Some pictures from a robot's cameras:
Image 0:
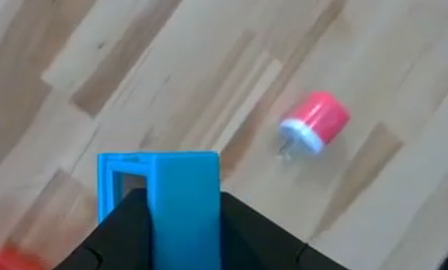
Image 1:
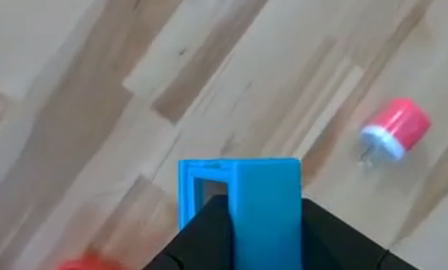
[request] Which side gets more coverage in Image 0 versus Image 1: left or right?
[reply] Right.
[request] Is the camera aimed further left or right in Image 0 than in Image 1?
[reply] Right.
